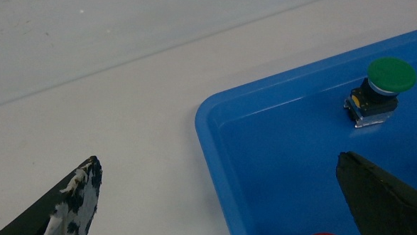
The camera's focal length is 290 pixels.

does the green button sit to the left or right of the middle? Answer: right
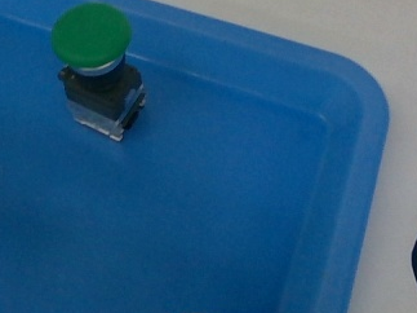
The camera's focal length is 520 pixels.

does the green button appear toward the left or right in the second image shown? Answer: left
